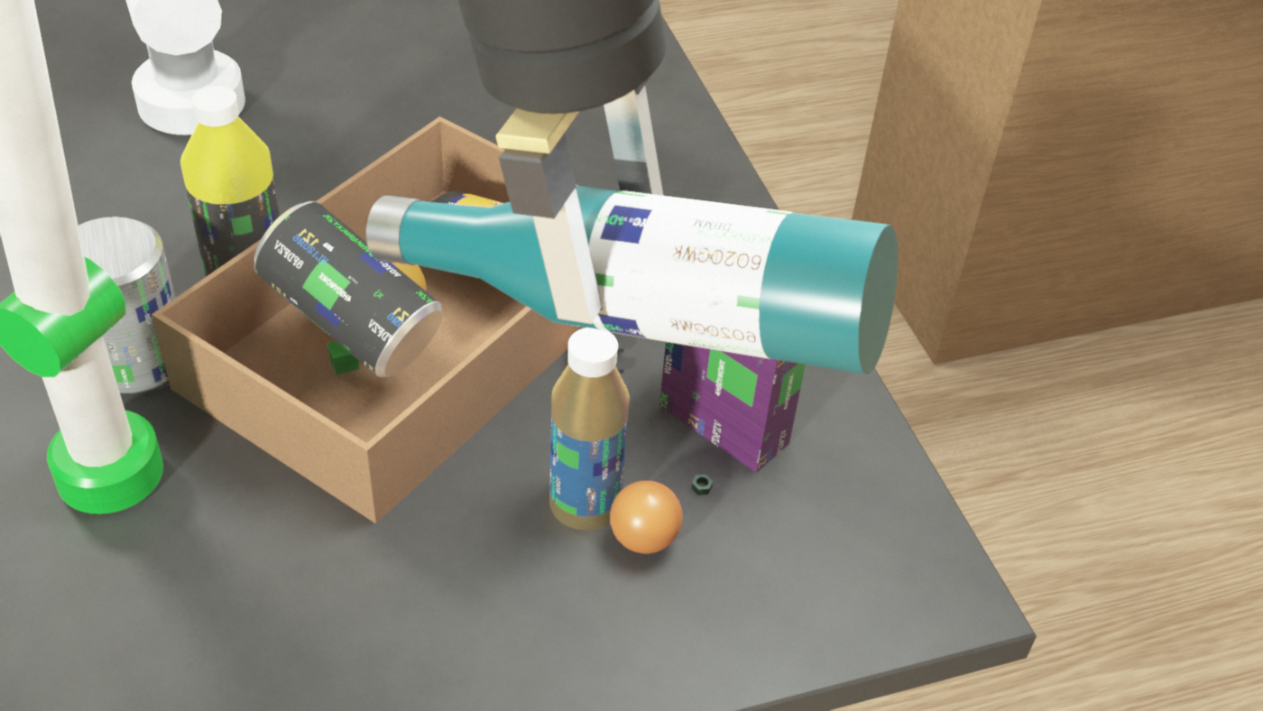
What depth would a depth sensor at the camera report for the can at pixel (347,289)?
Options: 187.2 cm | 372.6 cm | 741.5 cm | 94.1 cm
94.1 cm
nearer the camera? the bottle at pixel (678,271) or the surface at (763,443)
Options: the surface at (763,443) | the bottle at pixel (678,271)
the bottle at pixel (678,271)
what is distance of the ball at pixel (646,517) to the camera
Options: 90.6 cm | 191.2 cm | 403.4 cm
90.6 cm
Between the nut at pixel (702,480) and the surface at (683,291), which is nearer the lens?
Options: the nut at pixel (702,480) | the surface at (683,291)
the surface at (683,291)
Find the distance between the surface at (701,648) and the camera.
Options: 53.1 cm | 148.7 cm | 88.9 cm
88.9 cm
Which is farther out, the surface at (180,183) or the surface at (622,314)?
Options: the surface at (622,314) | the surface at (180,183)
the surface at (180,183)
